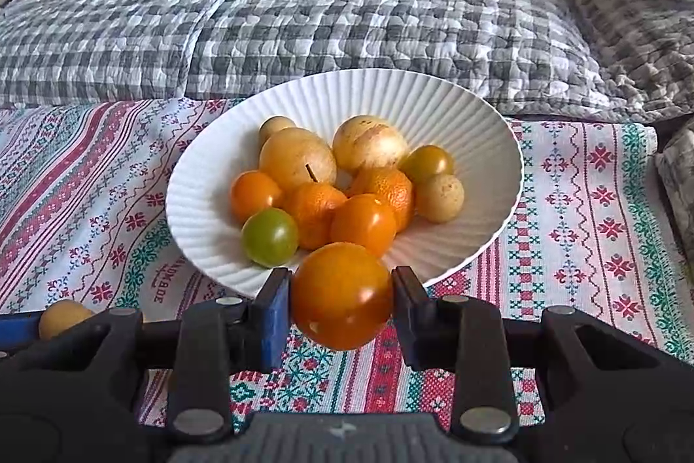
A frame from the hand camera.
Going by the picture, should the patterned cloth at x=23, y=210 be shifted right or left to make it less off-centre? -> right
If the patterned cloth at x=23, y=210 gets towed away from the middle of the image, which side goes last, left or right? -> right
